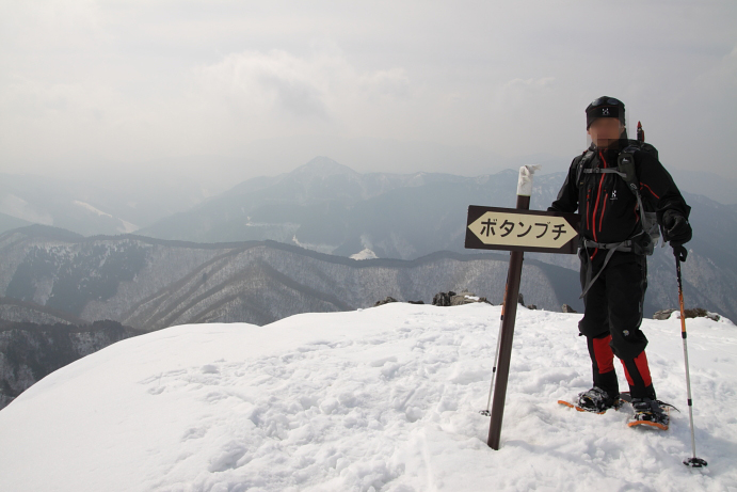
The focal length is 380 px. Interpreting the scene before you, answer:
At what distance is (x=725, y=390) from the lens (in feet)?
18.5

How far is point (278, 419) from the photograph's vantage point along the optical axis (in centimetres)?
454

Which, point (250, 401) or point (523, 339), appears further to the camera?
point (523, 339)

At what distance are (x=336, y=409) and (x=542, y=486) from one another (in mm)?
2417

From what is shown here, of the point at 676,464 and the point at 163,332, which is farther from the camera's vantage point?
the point at 163,332

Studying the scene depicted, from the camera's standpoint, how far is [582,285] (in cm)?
483

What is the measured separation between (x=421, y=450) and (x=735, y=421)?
13.4 feet

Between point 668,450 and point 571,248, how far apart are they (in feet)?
7.81

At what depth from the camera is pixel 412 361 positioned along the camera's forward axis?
6477 mm

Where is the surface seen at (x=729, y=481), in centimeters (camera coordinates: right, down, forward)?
(344, 225, 365)

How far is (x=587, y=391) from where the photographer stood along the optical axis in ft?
16.9

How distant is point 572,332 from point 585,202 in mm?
4755

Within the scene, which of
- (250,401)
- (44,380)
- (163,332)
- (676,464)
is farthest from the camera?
(163,332)

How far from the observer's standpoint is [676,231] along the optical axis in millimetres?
3980

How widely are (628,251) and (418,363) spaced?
3502 millimetres

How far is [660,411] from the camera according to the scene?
4.51 m

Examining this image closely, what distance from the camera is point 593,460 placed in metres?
3.96

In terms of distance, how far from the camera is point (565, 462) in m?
3.87

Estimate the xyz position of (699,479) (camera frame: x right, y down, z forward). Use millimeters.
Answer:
(3168, 2238, 3672)

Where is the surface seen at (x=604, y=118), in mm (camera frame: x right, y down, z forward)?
(2770, -1492, 4504)

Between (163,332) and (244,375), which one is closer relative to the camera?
(244,375)

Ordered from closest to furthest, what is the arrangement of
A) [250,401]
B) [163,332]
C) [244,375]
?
[250,401], [244,375], [163,332]

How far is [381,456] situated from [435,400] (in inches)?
58.6
